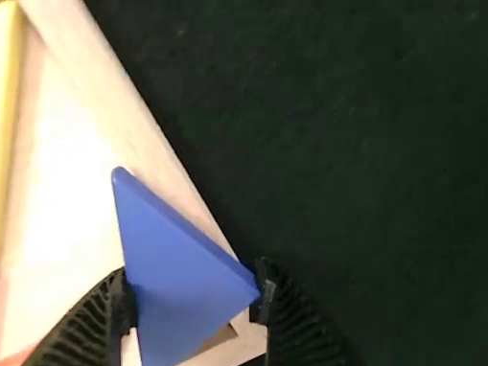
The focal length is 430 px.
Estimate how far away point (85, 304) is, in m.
0.108
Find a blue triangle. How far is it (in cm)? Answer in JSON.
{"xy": [172, 278], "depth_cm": 11.6}
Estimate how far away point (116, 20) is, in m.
0.103
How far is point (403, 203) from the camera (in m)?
0.125
